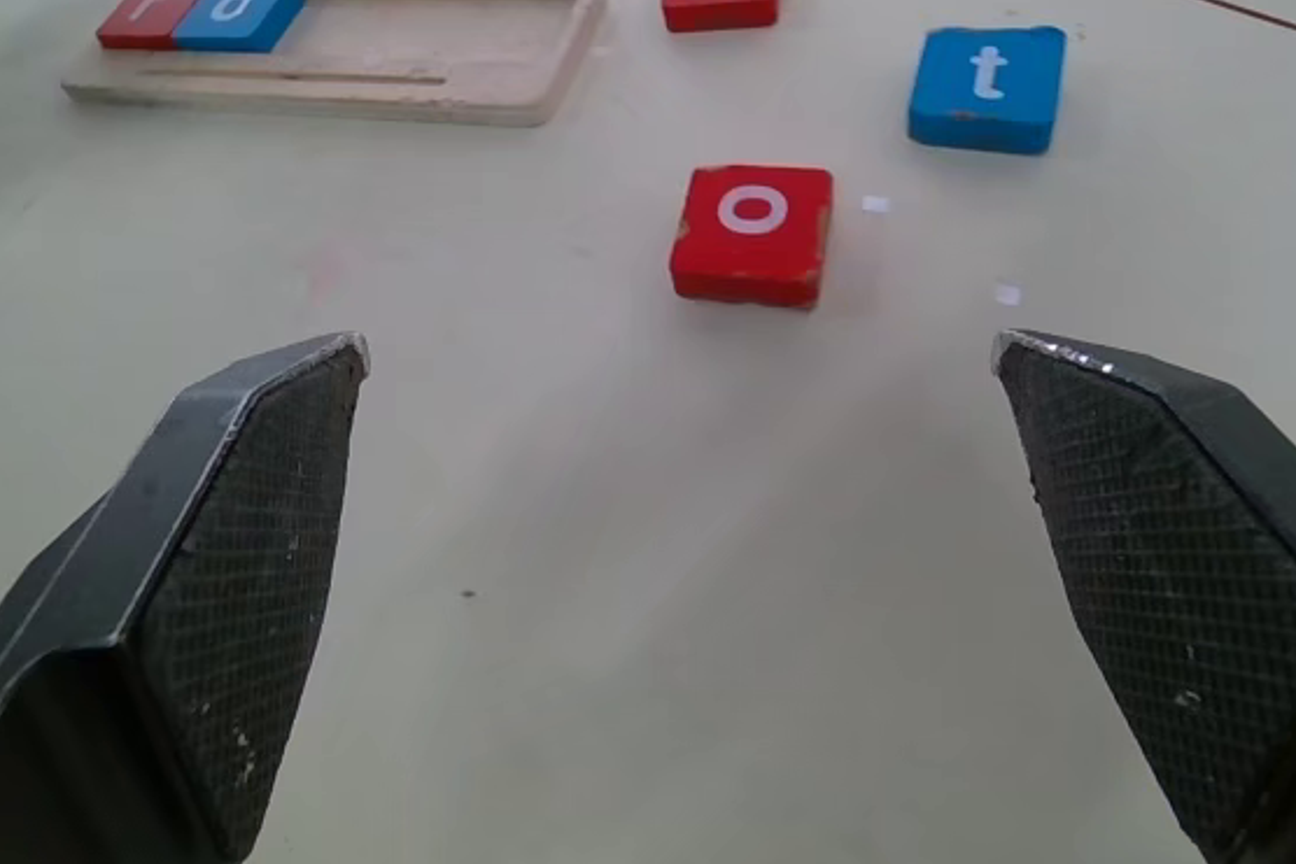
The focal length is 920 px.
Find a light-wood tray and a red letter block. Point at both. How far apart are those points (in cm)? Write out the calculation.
Light-wood tray: at (472, 50), depth ≈ 25.1 cm
Red letter block: at (751, 236), depth ≈ 18.1 cm
Difference in the image plane ≈ 8.7 cm
Depth difference = 25.1 − 18.1 = 7.0 cm
Distance = √(difference in the image plane² + depth difference²) = √(8.7² + 7.0²) = 11.2 cm
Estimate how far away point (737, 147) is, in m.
0.21
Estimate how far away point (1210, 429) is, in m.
0.07
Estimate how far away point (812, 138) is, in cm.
20.4
